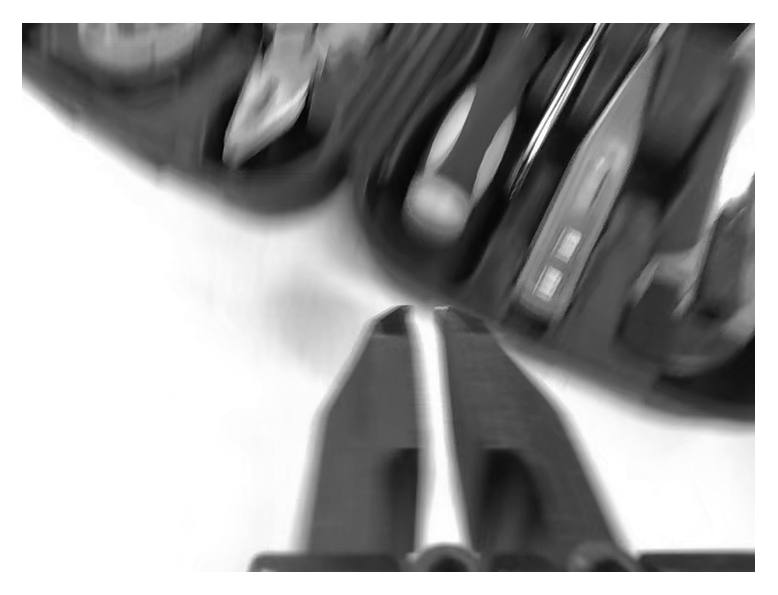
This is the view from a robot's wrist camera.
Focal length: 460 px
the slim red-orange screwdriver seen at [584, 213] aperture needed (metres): 0.02
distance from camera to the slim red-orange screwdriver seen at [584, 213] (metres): 0.14
